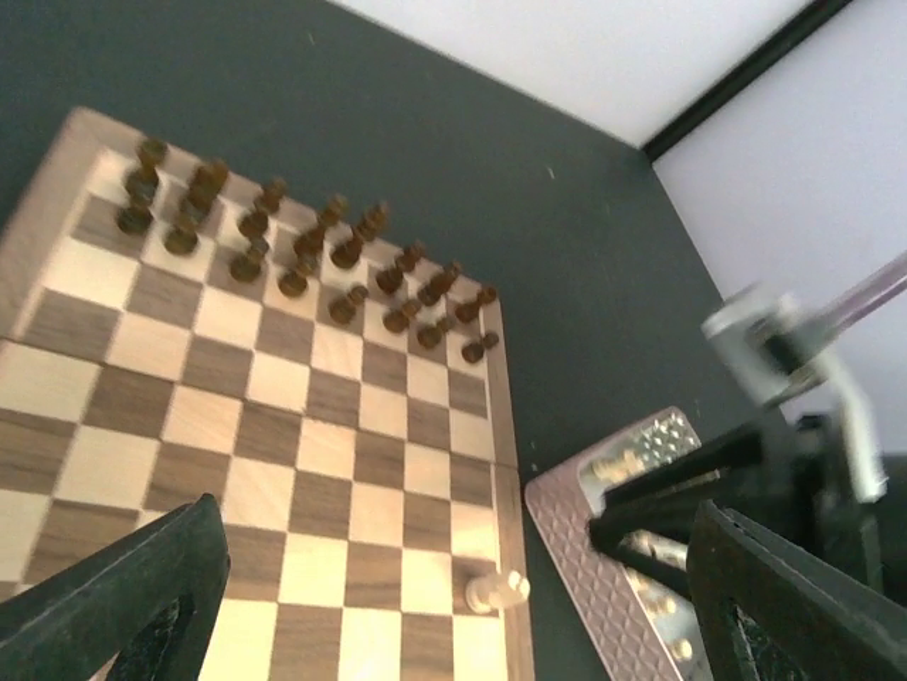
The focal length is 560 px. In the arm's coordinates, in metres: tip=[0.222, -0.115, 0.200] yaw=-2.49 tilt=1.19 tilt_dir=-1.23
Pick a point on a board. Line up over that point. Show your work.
Board: pixel (165, 382)
Where the gripper would land: (188, 649)
Error right in the picture ≈ -0.041 m
Error up in the picture ≈ 0.103 m
Picture right, in the arm's axes = (cos(yaw), sin(yaw)) = (cos(-2.49), sin(-2.49)) = (-0.795, -0.606)
Picture up, in the arm's axes = (-sin(yaw), cos(yaw)) = (0.606, -0.795)
Move = error right × picture right + error up × picture up = -0.041 × (-0.795, -0.606) + 0.103 × (0.606, -0.795) = (0.095, -0.057) m
New position = tip + move = (0.222, -0.115) + (0.095, -0.057) = (0.317, -0.172) m
Length of the move = √(0.095² + (-0.057)²) = 0.111 m
Lined up before the move (within 0.02 m)? 0.111 ≥ 0.02, so no
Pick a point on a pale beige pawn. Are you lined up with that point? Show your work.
Pale beige pawn: pixel (499, 589)
Where the gripper would land: (188, 649)
Error right in the picture ≈ 0.131 m
Error up in the picture ≈ 0.035 m
Picture right, in the arm's axes = (cos(yaw), sin(yaw)) = (cos(-2.49), sin(-2.49)) = (-0.795, -0.606)
Picture up, in the arm's axes = (-sin(yaw), cos(yaw)) = (0.606, -0.795)
Move = error right × picture right + error up × picture up = 0.131 × (-0.795, -0.606) + 0.035 × (0.606, -0.795) = (-0.083, -0.107) m
New position = tip + move = (0.222, -0.115) + (-0.083, -0.107) = (0.139, -0.222) m
Length of the move = √((-0.083)² + (-0.107)²) = 0.135 m
Lined up (within 0.02 m)? 0.135 ≥ 0.02, so no
